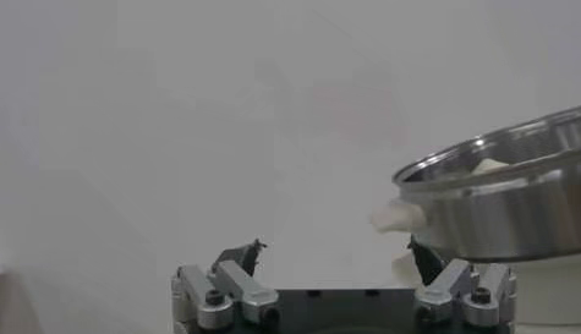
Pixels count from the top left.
- the spot at pixel [426, 91] distance to camera: 69.6 centimetres
- Euclidean distance the spot at pixel [16, 85] to the spot at pixel [381, 186]: 60.9 centimetres
- depth to the spot at pixel [381, 186]: 70.2 centimetres
- range to the spot at pixel [42, 319]: 68.3 centimetres
